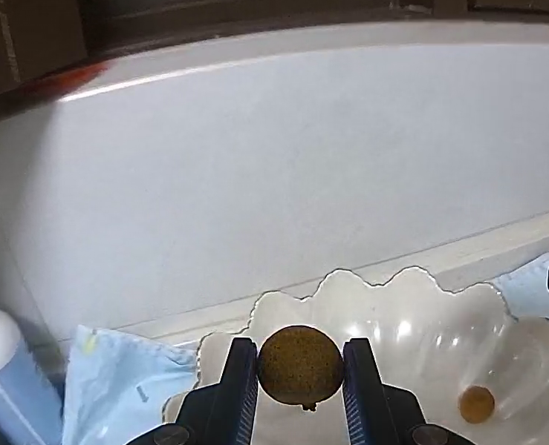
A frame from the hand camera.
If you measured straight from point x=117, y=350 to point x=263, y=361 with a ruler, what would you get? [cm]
It comes to 25.1 cm.

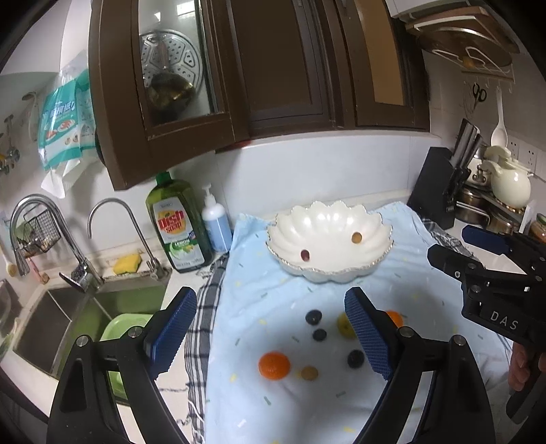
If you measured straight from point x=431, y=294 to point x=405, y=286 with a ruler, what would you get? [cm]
It comes to 6.1 cm.

